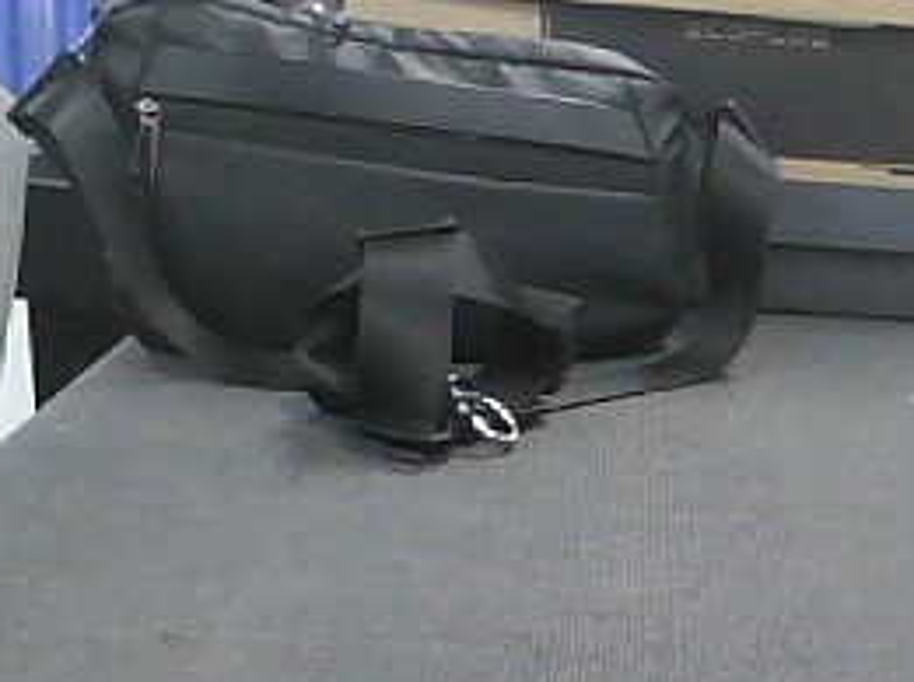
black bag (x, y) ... <428, 176>
